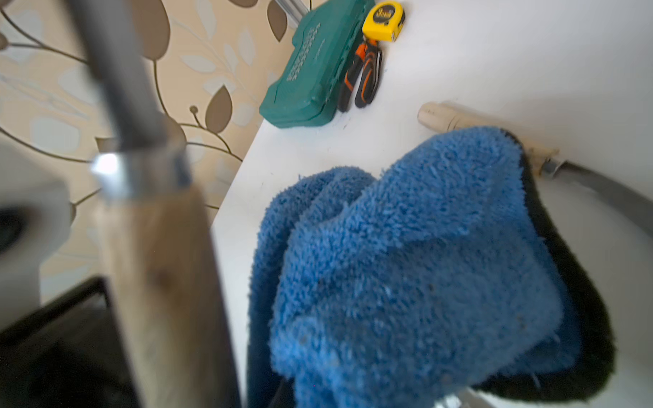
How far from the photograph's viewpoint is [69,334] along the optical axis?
0.352 ft

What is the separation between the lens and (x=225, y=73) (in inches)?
23.33

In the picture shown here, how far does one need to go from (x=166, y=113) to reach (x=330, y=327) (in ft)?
2.11

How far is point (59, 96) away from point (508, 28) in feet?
2.36

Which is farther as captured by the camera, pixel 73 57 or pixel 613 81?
pixel 73 57

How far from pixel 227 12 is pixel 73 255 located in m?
0.60

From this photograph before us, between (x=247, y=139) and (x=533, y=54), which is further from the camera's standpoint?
(x=247, y=139)

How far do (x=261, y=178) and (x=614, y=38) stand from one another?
0.48 metres

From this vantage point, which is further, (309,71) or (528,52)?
(309,71)

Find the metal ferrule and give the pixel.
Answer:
[140,164]

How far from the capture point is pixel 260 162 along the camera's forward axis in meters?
0.53

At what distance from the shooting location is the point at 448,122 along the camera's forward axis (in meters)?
0.24

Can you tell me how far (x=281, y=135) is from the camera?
0.50m

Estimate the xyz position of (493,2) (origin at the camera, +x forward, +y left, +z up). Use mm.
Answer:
(272, -198, 222)

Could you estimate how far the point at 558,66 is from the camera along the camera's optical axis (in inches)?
8.01

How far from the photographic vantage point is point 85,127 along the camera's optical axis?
0.48 m

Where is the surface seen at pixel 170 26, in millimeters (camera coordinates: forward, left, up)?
(511, 332, 353)

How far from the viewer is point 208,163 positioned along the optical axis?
62.9 centimetres
